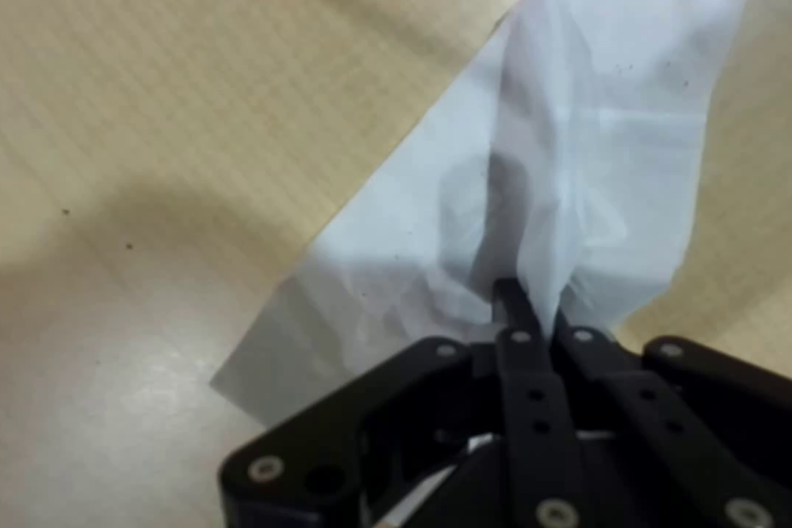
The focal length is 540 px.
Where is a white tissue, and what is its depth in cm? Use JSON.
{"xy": [532, 185], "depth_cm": 15.6}
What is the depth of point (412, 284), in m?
0.166
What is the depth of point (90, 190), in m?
0.159
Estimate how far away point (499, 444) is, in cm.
9.2
